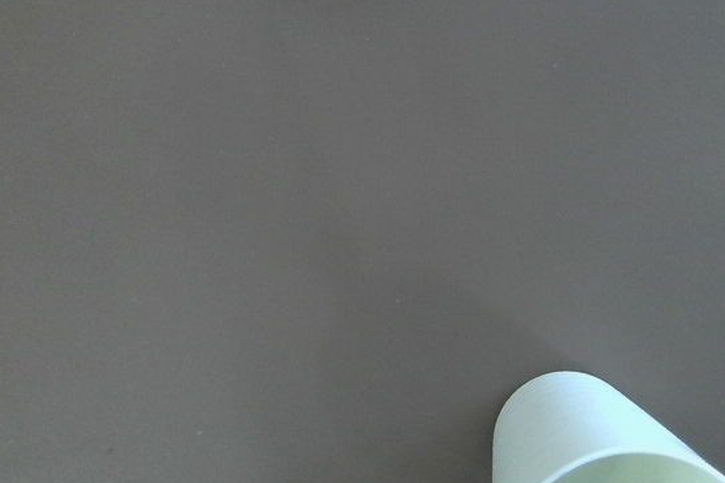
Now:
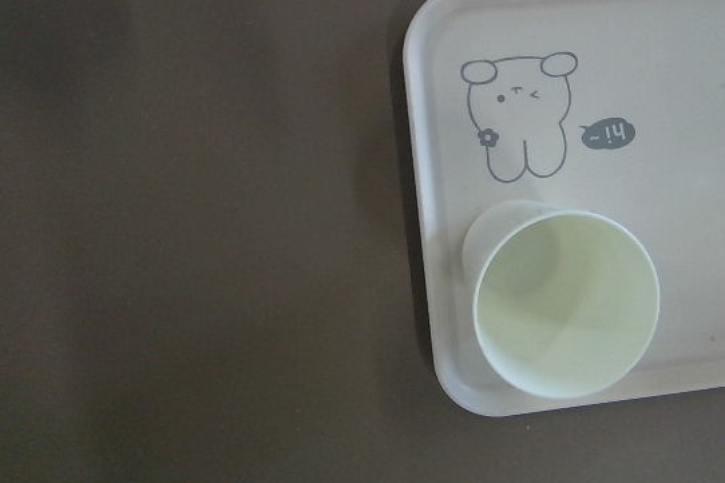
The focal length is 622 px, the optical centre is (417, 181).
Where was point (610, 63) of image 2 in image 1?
out of view
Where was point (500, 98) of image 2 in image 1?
out of view
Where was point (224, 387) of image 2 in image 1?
out of view
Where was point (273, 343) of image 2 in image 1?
out of view
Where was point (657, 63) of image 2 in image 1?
out of view
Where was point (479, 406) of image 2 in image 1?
out of view
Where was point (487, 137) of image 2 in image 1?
out of view
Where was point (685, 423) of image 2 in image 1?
out of view
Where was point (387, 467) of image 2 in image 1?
out of view
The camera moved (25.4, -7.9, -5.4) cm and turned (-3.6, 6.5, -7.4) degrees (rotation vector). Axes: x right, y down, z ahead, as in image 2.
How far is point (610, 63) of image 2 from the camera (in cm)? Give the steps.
In image 1: out of view, so can't triangulate
Estimated depth ≈ 31.8 cm
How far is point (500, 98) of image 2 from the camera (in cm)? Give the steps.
In image 1: out of view, so can't triangulate
Estimated depth ≈ 31.5 cm
